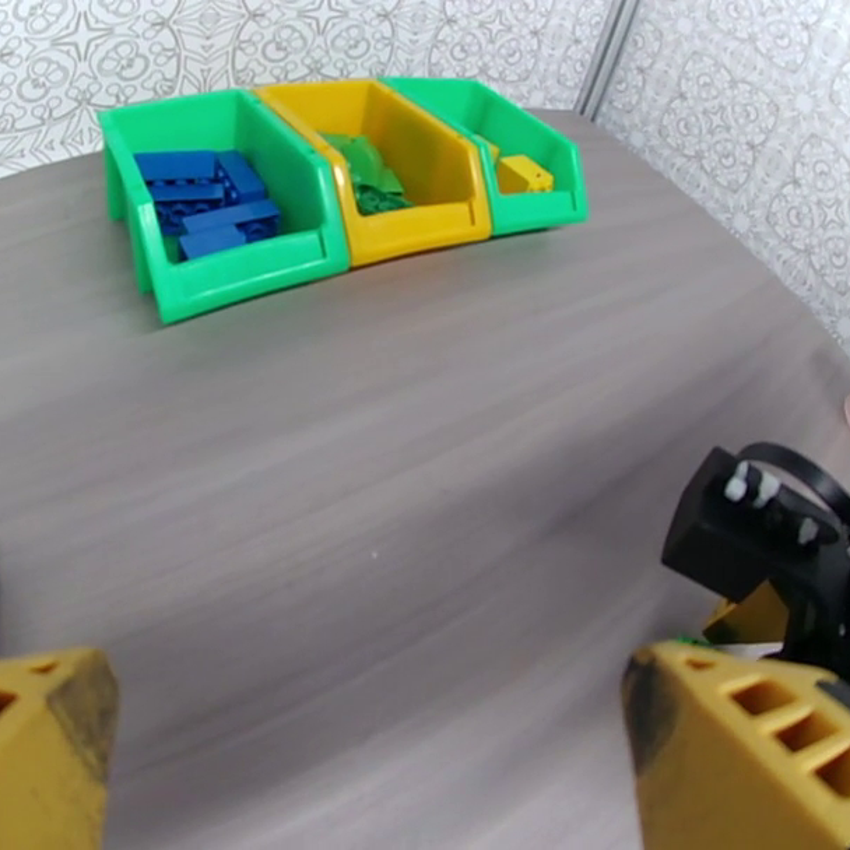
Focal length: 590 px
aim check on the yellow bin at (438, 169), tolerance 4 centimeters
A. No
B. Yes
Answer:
A
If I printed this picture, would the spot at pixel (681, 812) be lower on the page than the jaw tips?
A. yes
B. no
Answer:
A
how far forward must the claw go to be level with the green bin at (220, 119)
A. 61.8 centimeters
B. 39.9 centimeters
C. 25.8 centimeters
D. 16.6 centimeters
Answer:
B
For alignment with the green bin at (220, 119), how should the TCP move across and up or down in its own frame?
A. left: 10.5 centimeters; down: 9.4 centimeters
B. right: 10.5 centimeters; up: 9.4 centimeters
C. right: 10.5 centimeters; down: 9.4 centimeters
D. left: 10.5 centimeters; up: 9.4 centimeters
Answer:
D
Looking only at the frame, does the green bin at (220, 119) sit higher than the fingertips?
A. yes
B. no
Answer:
A
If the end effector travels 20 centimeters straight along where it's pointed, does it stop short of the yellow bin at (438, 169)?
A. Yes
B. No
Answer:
A
